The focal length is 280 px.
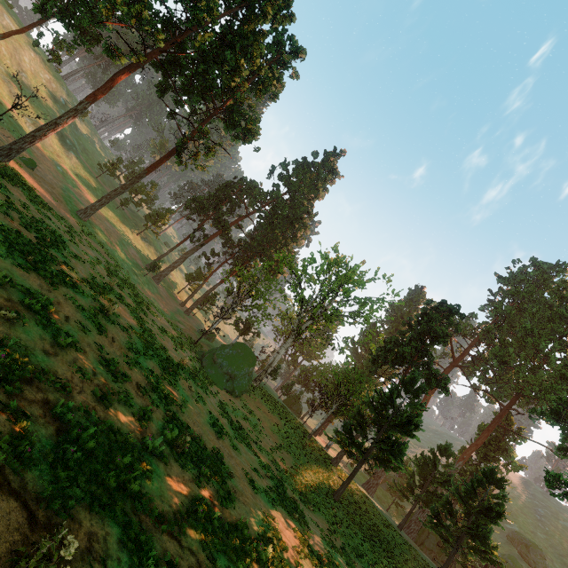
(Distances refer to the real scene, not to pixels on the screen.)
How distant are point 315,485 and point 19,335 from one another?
25869mm

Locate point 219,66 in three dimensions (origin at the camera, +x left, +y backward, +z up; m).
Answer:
(7.41, -32.72, 25.10)

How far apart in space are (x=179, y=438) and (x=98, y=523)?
7.42m

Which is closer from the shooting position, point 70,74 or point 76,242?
point 76,242

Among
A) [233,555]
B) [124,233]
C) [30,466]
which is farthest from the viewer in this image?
[124,233]

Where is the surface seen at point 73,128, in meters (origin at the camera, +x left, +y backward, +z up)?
(43.33, -58.38, 32.02)

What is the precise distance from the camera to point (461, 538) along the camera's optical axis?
25453 mm

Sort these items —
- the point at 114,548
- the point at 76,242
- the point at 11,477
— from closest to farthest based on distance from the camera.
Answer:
the point at 11,477, the point at 114,548, the point at 76,242

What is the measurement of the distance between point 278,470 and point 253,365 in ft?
42.3

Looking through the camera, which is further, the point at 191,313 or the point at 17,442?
the point at 191,313

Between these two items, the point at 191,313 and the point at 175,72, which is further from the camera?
the point at 191,313

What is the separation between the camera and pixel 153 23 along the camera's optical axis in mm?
30469

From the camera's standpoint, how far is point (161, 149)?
248 ft

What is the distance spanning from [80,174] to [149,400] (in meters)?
51.1

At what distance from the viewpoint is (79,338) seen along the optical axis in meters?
11.7

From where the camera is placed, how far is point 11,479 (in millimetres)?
4633

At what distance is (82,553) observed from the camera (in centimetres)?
490

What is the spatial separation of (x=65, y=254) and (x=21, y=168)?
17.5m

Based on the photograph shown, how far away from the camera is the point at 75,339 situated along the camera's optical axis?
1133 cm

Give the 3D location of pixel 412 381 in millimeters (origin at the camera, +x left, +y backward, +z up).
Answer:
(-12870, -28500, -9752)

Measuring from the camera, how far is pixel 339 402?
34.0 meters

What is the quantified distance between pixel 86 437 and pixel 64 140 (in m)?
61.8

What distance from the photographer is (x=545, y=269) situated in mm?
52688
